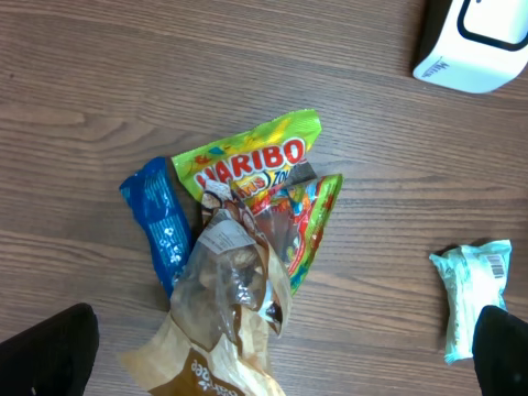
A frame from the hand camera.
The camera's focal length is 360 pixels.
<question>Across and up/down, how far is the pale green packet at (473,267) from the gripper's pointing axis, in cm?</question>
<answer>right: 19.8 cm; down: 15.2 cm</answer>
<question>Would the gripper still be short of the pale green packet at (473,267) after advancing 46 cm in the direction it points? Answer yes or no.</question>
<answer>no</answer>
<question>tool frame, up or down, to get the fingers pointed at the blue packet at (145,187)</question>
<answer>down</answer>
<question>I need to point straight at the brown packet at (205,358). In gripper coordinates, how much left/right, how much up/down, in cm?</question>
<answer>left: 5.7 cm; down: 15.5 cm</answer>
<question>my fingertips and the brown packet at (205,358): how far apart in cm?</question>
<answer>approx. 20.4 cm</answer>
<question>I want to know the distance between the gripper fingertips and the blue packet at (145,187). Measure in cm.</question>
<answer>approx. 24.1 cm</answer>
